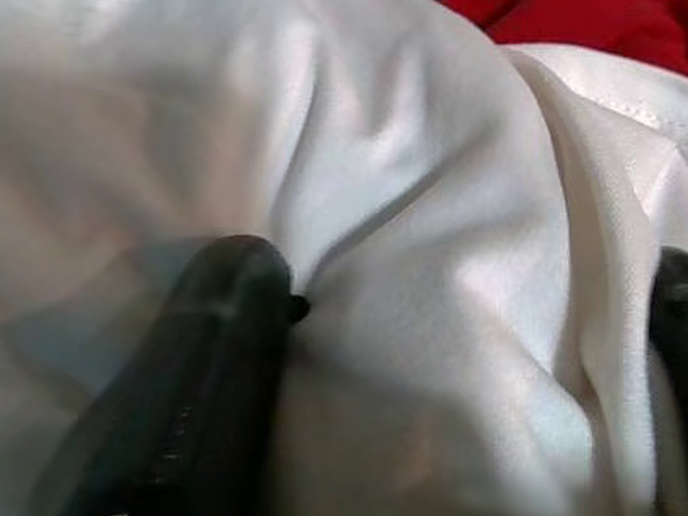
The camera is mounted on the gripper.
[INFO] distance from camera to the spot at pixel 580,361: 7.9 cm.
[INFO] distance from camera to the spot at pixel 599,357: 7.7 cm.
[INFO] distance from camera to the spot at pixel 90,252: 10.4 cm.
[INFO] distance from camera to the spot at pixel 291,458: 7.9 cm.
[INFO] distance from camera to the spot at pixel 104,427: 6.3 cm.
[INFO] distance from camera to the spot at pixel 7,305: 9.8 cm.
